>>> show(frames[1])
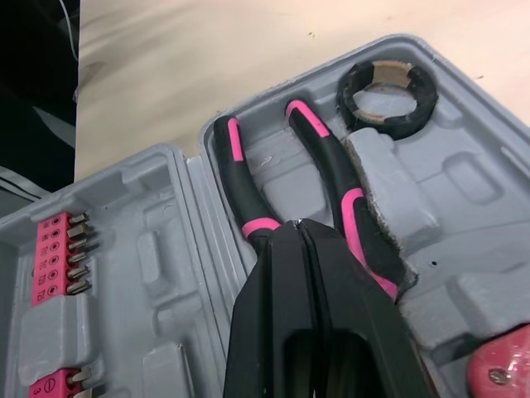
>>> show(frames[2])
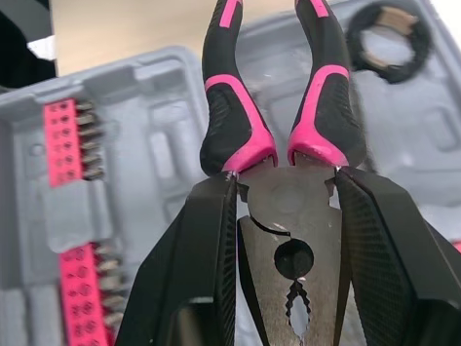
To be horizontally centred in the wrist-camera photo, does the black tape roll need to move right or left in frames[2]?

left

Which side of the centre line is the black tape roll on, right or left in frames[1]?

right

